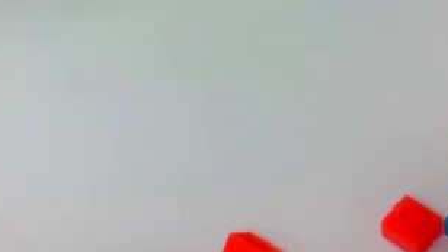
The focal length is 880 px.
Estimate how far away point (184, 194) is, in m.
0.36
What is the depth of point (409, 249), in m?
0.31
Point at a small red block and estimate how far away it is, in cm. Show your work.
Location: (412, 225)
Edges: (398, 247), (425, 207)
Span in pixels = √((425 − 398)² + (247 − 207)²) = 48 px
Actual span ≈ 1.7 cm
Distance = focal length × actual span / span in pixels = 880 × 1.7 / 48 = 31.2 cm
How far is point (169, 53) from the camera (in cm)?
41.3
